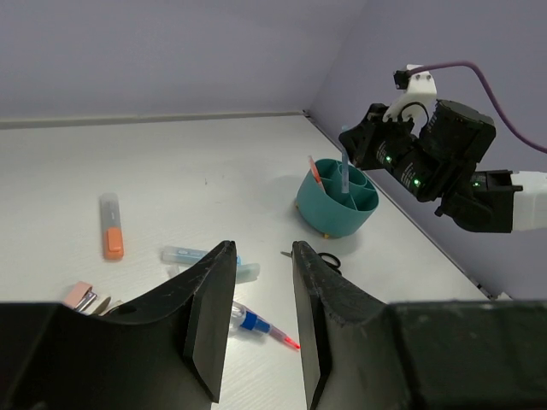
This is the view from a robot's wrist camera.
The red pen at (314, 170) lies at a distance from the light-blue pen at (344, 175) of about 6cm.
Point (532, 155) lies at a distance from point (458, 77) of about 23cm.
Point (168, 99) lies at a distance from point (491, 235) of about 80cm.
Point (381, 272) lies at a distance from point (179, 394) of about 63cm.
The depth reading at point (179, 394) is 7cm.
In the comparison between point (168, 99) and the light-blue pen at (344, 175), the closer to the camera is the light-blue pen at (344, 175).
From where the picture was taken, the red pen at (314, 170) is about 62cm away.
